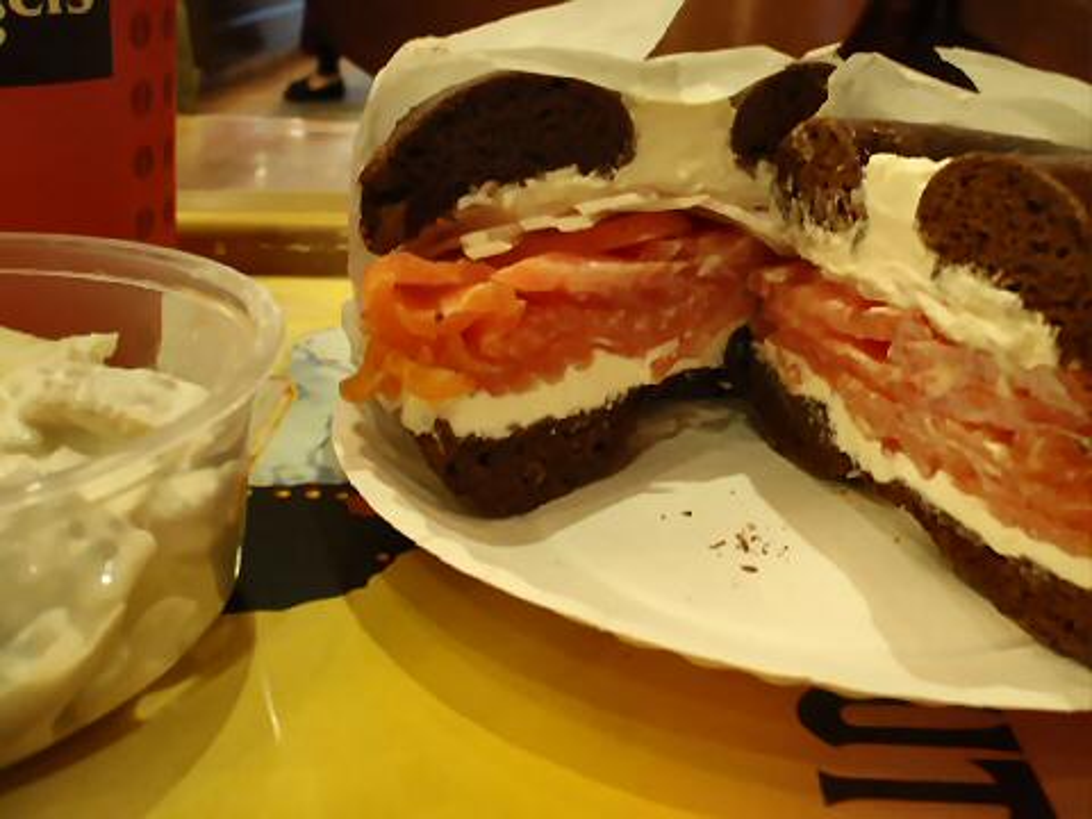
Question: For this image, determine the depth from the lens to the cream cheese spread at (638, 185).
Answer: I'd estimate 47.7 centimetres.

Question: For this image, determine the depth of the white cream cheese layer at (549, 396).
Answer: I'd estimate 47.2 centimetres.

